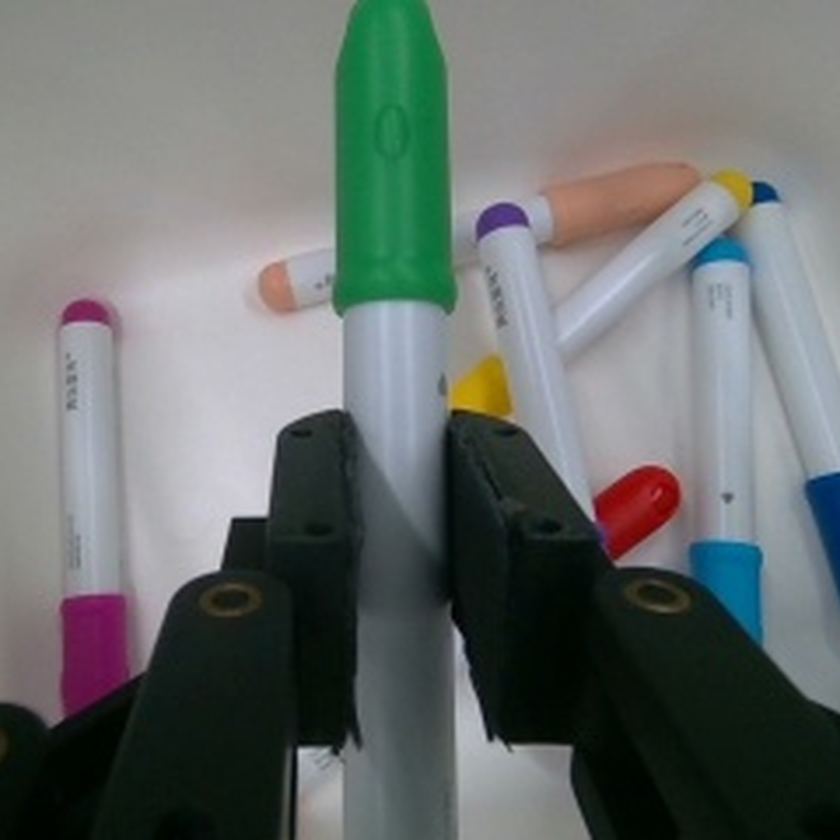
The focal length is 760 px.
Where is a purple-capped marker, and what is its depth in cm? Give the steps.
Location: (85, 509)
Opposite edges: (66, 505), (122, 505)
Size in the image = 122 - 66 = 56 px
True size ≈ 1.5 cm
Depth = focal length · true size / size in the image = 760 · 1.5 / 56 = 20.4 cm
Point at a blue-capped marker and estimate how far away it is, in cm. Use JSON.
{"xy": [827, 435], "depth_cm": 20.1}
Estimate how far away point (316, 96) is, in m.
0.190
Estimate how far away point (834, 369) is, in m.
0.207
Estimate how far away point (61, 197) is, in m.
0.202
